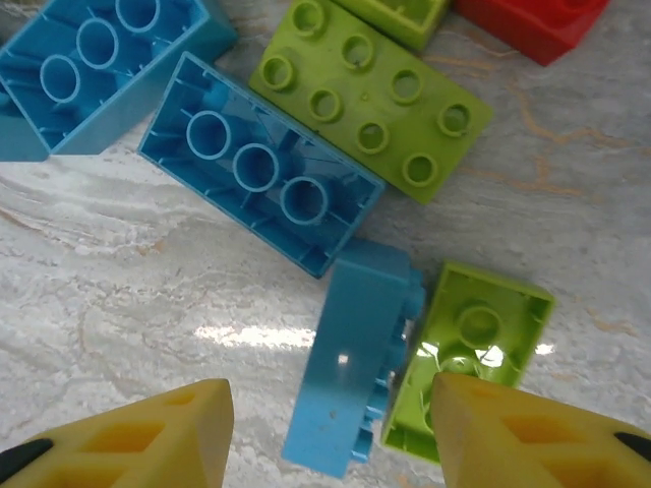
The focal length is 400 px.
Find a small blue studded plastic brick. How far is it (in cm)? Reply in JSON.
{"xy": [351, 356], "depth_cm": 10.4}
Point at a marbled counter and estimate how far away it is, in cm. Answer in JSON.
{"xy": [122, 295], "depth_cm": 15.1}
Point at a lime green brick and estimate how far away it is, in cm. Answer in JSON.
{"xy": [468, 346], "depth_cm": 11.8}
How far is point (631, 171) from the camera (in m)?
0.111
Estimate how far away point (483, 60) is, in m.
0.112
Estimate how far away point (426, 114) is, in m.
0.109
